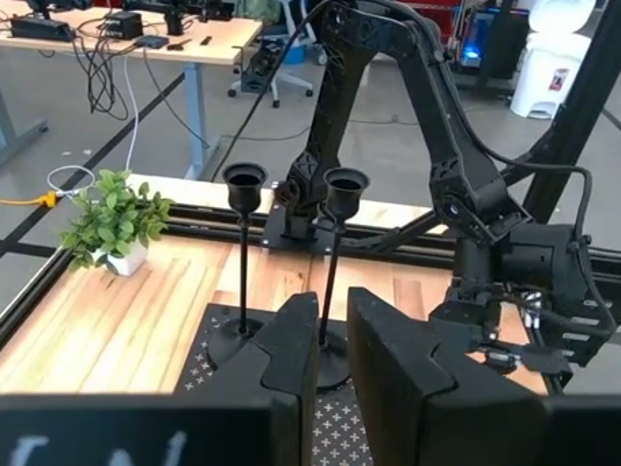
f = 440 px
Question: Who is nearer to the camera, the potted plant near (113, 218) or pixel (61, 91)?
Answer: potted plant near (113, 218)

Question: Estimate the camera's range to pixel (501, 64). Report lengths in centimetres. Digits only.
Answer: 401

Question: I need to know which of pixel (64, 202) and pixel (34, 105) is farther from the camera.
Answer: pixel (34, 105)

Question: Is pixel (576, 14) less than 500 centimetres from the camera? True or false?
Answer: True.

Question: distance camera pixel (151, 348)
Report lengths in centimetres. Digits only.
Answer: 60

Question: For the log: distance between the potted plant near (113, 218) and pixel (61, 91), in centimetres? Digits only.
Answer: 359

